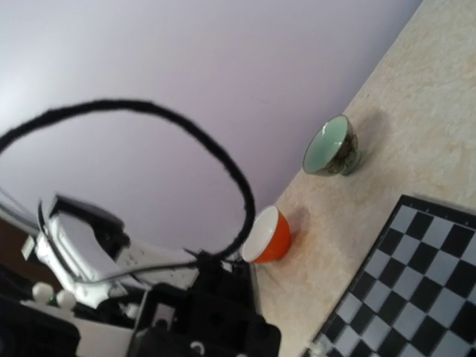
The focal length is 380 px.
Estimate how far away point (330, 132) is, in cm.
68.5
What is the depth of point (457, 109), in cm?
47.0
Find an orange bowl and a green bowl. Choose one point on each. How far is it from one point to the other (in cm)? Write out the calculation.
Orange bowl: at (273, 236), depth ≈ 66.1 cm
Green bowl: at (338, 152), depth ≈ 59.7 cm
Offset in the image plane ≈ 17.4 cm
Depth offset = 66.1 − 59.7 = 6.4 cm
Distance = √(offset in the image plane² + depth offset²) = √(17.4² + 6.4²) = 18.5 cm
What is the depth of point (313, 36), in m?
0.79
